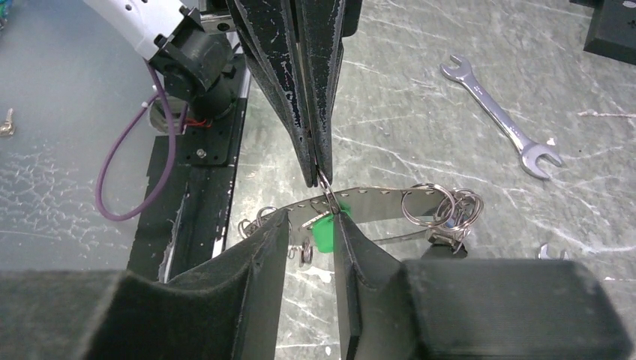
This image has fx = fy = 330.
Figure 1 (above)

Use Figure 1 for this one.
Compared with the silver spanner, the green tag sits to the left in the photo.
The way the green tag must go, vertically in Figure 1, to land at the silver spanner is up.
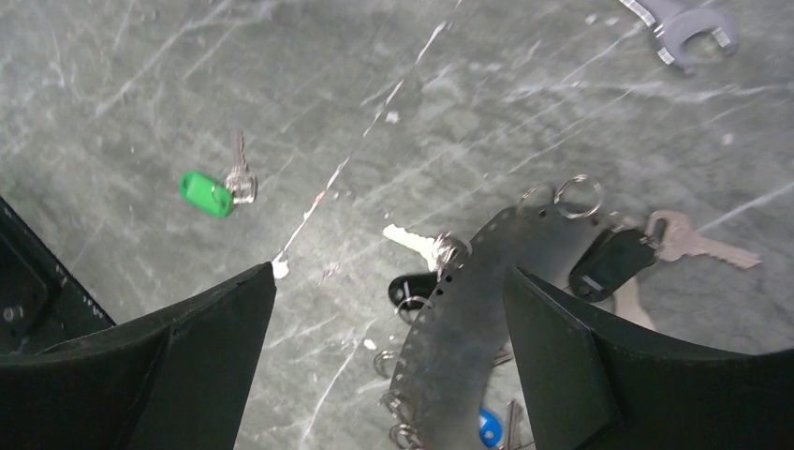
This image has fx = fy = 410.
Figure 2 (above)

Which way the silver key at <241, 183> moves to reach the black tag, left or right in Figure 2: right.
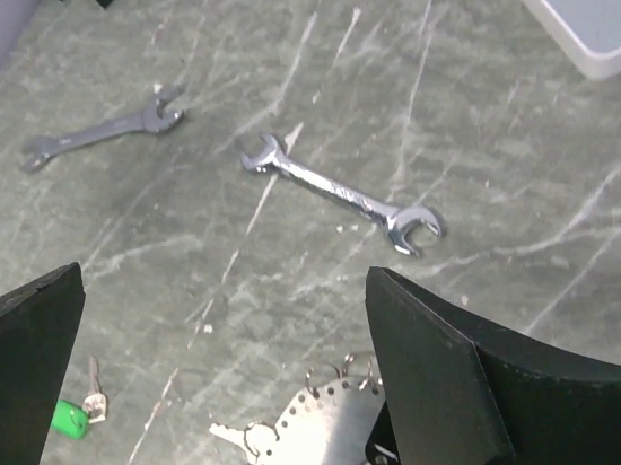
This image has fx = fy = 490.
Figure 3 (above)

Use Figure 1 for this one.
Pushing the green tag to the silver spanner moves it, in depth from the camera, farther
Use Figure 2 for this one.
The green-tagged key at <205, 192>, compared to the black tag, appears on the left side in the image.
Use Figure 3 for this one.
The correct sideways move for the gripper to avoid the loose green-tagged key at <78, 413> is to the right.
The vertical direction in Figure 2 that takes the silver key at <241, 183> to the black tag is down.
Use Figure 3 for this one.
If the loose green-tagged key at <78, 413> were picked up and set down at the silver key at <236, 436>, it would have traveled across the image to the right.
